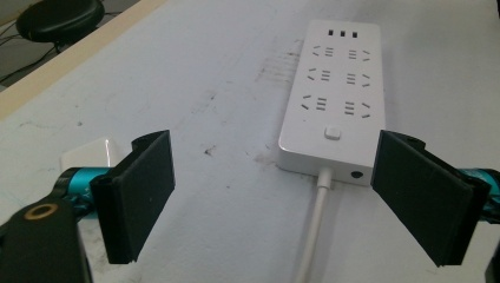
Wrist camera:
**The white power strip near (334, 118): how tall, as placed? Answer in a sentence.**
Its top is 1.2 inches up.

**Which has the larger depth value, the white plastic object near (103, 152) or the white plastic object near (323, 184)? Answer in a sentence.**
The white plastic object near (103, 152) is more distant.

